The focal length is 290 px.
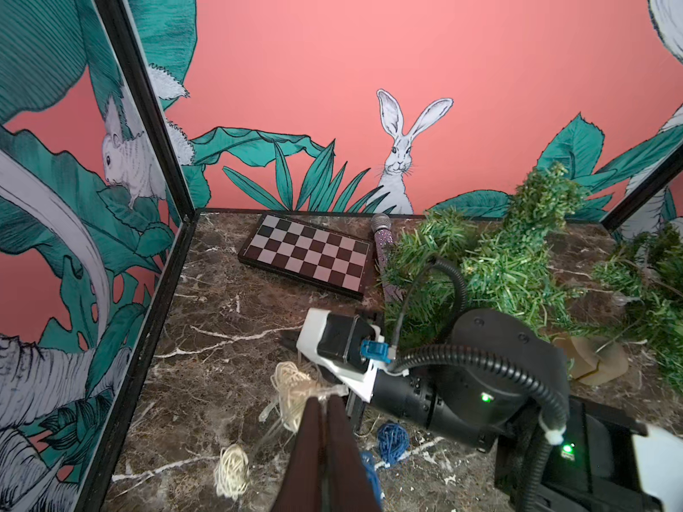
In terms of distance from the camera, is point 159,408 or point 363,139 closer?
point 159,408

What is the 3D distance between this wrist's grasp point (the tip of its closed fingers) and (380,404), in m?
0.178

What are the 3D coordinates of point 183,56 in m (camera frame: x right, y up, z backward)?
(-0.289, 0.341, -0.496)

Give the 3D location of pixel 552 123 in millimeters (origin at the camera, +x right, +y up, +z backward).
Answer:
(473, 282, -673)

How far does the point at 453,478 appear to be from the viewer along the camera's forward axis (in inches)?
17.58

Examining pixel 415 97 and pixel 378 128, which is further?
pixel 378 128

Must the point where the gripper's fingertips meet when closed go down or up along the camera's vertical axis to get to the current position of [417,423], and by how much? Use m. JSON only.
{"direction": "down", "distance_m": 0.085}

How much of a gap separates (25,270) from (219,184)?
1.434 feet

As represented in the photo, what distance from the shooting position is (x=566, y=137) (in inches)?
27.56

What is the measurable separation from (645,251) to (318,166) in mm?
597

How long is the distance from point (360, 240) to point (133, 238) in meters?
0.467

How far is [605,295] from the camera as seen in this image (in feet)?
2.294

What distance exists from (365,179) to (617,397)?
632mm

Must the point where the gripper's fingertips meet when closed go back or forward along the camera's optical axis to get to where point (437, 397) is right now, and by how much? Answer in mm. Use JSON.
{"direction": "forward", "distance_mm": 142}

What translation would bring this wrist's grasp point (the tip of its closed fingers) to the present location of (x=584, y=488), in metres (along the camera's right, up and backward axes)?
(0.162, -0.093, -0.104)

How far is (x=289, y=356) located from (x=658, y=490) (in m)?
0.440

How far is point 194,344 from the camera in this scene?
513mm

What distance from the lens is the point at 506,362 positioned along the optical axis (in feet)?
0.575

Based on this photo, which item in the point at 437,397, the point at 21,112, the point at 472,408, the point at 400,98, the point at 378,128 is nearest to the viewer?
the point at 472,408

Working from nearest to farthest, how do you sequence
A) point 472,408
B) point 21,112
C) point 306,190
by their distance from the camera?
point 472,408 < point 21,112 < point 306,190

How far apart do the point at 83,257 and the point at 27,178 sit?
124mm

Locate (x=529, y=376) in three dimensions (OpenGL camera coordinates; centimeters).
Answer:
(10.7, -6.4, -17.3)

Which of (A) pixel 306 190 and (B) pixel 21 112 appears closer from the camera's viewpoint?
(B) pixel 21 112

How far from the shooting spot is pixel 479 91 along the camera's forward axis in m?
0.604

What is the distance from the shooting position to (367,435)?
0.464m

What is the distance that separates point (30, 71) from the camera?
305mm

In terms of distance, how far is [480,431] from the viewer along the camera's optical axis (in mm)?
229
